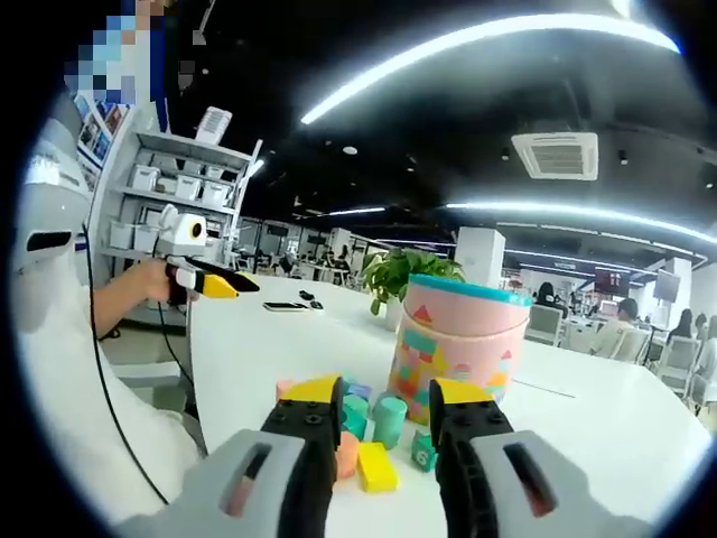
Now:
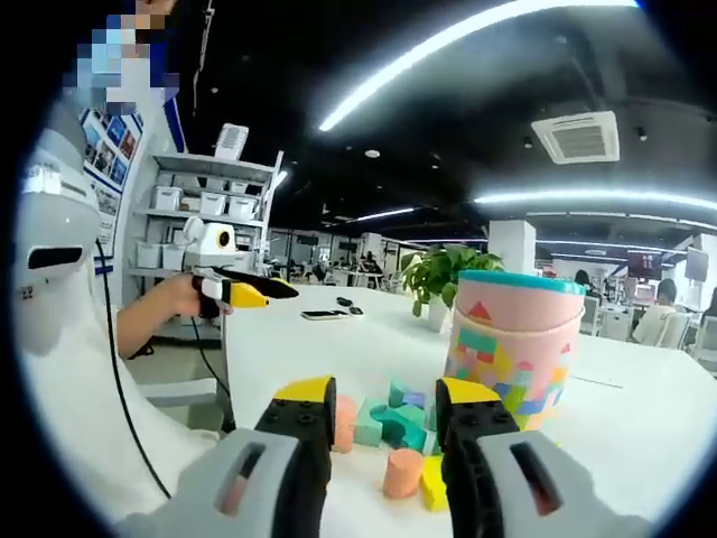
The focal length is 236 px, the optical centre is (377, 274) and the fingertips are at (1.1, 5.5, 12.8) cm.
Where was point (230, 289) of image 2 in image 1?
[203, 281]
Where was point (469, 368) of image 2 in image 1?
[412, 366]
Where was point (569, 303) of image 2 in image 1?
[512, 312]
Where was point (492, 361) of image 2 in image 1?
[431, 361]
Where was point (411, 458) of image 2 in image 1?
[349, 442]
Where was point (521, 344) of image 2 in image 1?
[459, 348]
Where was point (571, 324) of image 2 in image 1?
[513, 332]
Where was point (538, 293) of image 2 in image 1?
[479, 301]
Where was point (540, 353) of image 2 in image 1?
[478, 357]
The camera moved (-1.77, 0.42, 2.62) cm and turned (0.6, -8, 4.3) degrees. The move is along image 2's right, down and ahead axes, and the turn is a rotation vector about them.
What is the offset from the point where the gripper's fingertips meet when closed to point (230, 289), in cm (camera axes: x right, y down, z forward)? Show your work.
Match in image 1: (203, 281)
Lens distortion: too large to triangulate
Depth by eye ~ 24.2 cm
Right of the camera ~ -17.6 cm
Down from the camera ~ 1.8 cm
From the fingertips = (right, down, depth) - fingertips = (-17.6, 1.8, 24.2) - (1.1, 5.5, 12.8) = (-18.7, -3.7, 11.4) cm
Between the fingers? no
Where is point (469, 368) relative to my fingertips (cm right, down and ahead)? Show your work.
Match in image 1: (412, 366)
Lens distortion: too large to triangulate
Depth by eye ~ 26.0 cm
Right of the camera ~ 11.5 cm
Down from the camera ~ 11.6 cm
From the fingertips = (right, down, depth) - fingertips = (11.5, 11.6, 26.0) - (1.1, 5.5, 12.8) = (10.4, 6.1, 13.2) cm
Between the fingers? no
